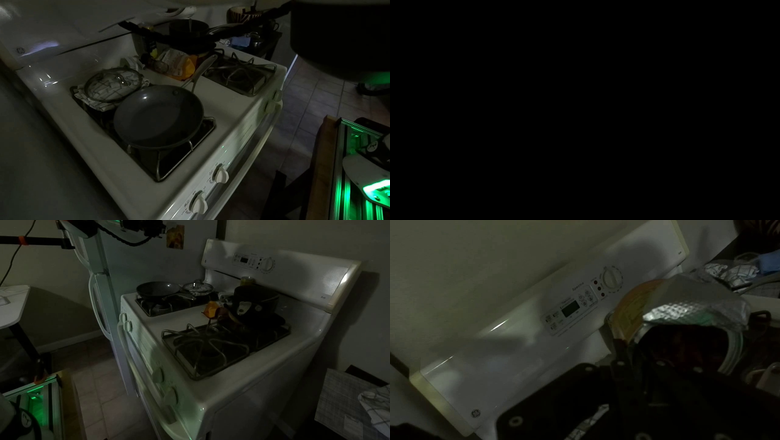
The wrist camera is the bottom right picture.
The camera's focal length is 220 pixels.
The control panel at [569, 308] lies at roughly fifty-three centimetres from the camera.
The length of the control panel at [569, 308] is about fifteen centimetres.
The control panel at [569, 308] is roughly six centimetres across.
